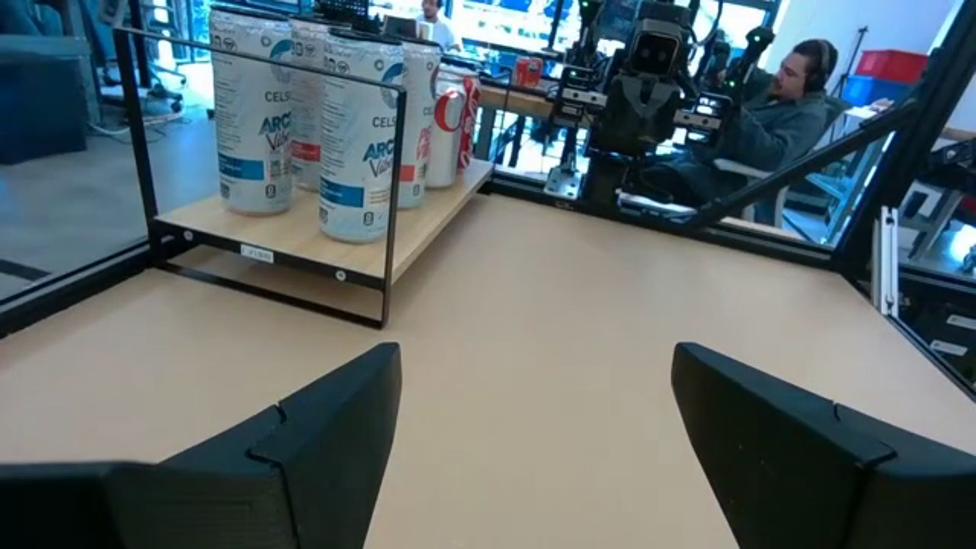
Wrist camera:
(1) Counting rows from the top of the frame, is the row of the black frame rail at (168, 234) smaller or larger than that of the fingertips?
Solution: smaller
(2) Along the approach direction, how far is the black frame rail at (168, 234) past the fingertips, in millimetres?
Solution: around 320 millimetres
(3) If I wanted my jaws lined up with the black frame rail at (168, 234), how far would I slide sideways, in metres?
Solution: 0.296 metres to the left
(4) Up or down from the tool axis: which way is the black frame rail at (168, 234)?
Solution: down
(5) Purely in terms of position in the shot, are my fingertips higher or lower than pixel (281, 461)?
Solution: higher
